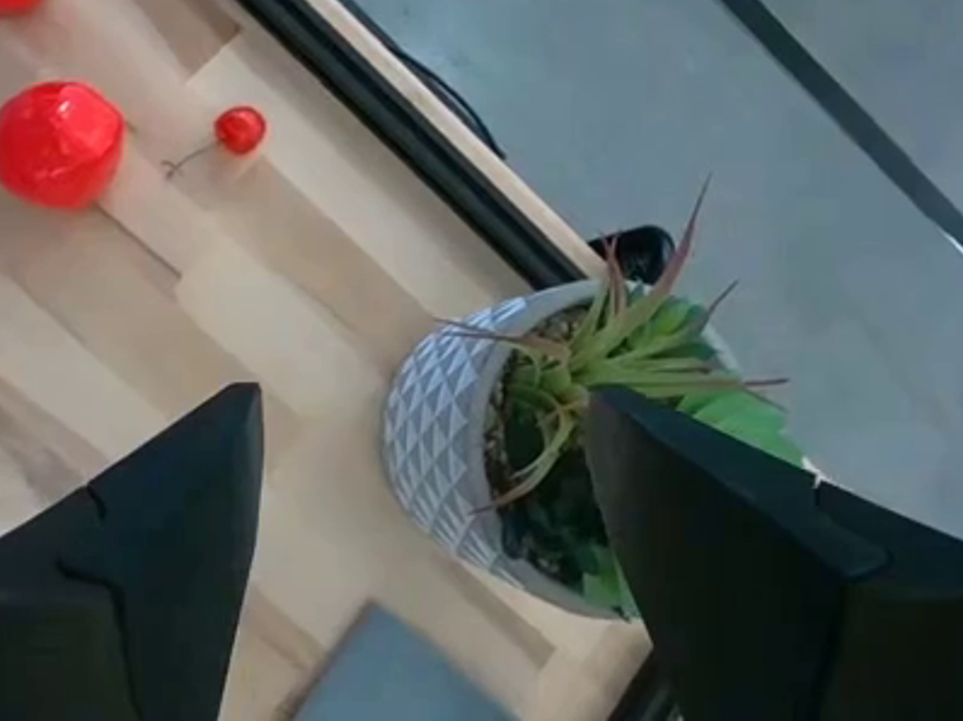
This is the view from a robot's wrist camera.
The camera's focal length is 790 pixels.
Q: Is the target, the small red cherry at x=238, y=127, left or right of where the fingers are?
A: left
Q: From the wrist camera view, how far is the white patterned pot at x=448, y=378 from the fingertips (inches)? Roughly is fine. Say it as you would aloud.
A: nine inches
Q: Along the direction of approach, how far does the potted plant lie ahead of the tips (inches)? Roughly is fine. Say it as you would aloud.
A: seven inches
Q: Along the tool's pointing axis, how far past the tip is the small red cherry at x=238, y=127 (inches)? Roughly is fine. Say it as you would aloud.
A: twelve inches
